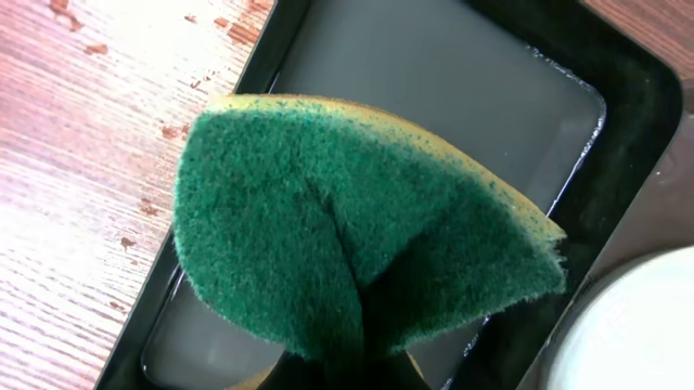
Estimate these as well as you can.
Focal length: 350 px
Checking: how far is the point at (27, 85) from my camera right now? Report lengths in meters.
0.163m
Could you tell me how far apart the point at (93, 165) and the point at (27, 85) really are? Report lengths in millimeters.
45mm
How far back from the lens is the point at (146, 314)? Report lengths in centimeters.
16.9cm
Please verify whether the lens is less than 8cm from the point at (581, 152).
no
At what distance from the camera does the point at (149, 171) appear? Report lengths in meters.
0.176m
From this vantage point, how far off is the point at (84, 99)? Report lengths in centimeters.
16.7cm
